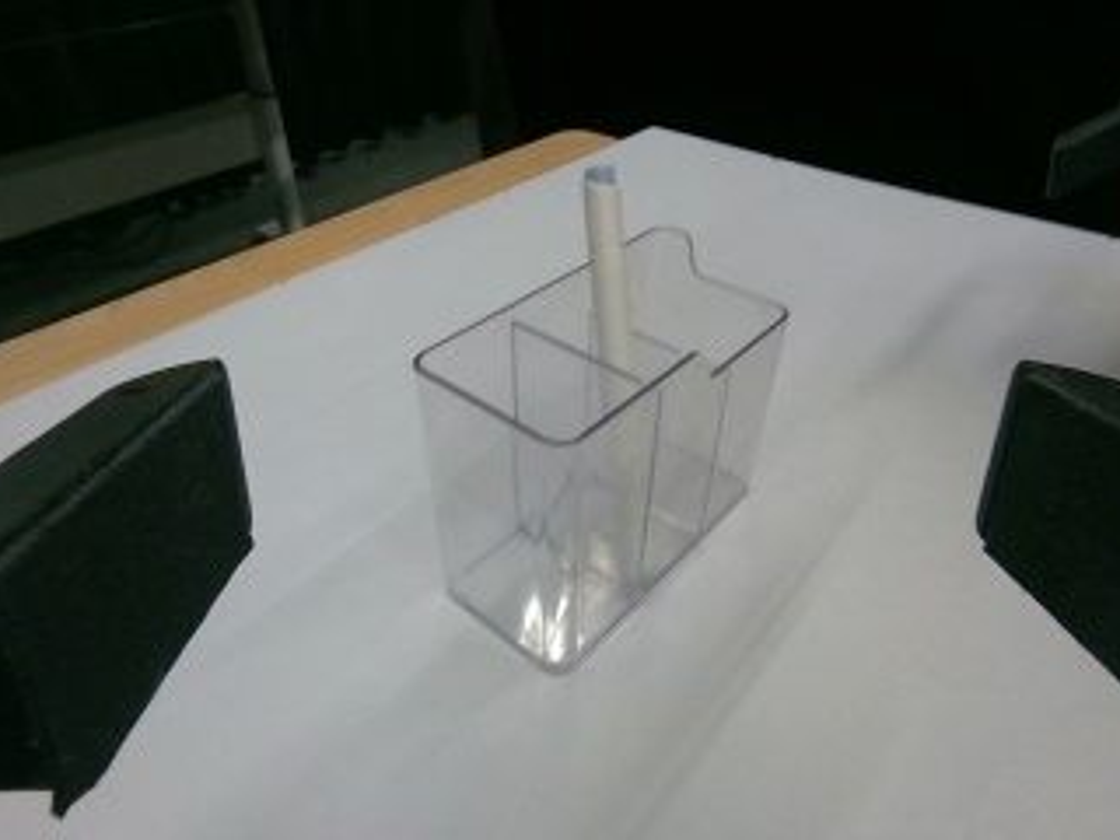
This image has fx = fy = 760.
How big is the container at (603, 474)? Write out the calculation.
True span ≈ 15.0 cm
Edges: (441, 570), (718, 284)
Apparent span = √((718 - 441)² + (570 - 284)²) = 398 px
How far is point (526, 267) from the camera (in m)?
0.492
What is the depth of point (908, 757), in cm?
23.3
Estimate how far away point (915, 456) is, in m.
0.344
